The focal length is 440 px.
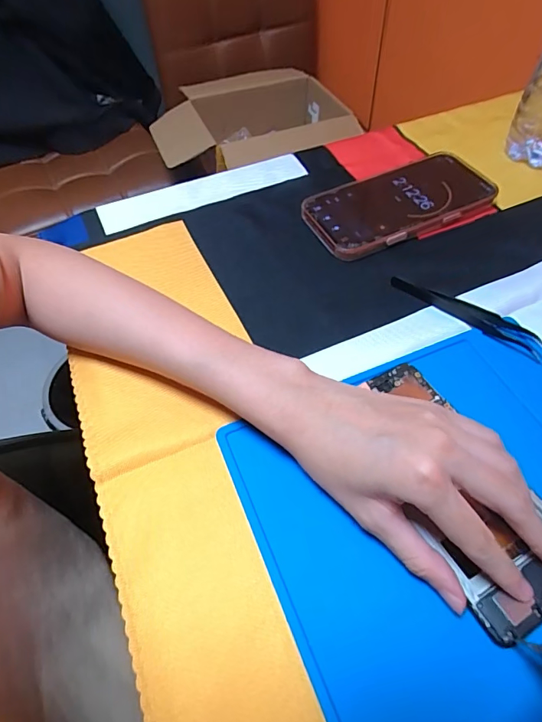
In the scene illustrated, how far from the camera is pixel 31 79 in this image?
1061 mm

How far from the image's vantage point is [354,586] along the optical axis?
22.7 centimetres

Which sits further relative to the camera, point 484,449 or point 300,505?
point 300,505

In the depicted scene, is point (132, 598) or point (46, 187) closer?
point (132, 598)

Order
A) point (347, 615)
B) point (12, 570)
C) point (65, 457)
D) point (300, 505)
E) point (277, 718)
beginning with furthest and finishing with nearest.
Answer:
point (65, 457) > point (12, 570) > point (300, 505) > point (347, 615) > point (277, 718)

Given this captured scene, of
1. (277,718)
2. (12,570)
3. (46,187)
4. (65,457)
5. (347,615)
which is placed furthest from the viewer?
(46,187)

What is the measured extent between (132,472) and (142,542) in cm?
4.2

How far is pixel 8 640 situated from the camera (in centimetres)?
25.5

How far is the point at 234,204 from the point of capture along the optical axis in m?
0.423

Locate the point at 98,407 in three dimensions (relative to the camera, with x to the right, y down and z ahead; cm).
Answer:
(-11.6, 3.2, 29.5)

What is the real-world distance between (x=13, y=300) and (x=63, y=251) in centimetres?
5.1

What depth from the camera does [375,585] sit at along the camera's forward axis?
22.5 centimetres

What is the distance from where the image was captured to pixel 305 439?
0.235 metres

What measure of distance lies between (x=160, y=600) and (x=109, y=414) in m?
0.120

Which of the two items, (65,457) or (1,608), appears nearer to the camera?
(1,608)

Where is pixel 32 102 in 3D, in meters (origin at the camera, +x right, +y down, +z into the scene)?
(-0.587, -0.636, 1.086)

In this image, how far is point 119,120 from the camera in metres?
1.089

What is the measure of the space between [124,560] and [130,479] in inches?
1.77

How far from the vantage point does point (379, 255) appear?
14.57 inches

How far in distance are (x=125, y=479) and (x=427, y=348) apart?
8.54 inches

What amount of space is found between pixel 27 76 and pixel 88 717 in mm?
1287

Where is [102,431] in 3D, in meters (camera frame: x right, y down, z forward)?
(-0.108, 0.045, 0.282)

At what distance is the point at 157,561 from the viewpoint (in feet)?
0.777
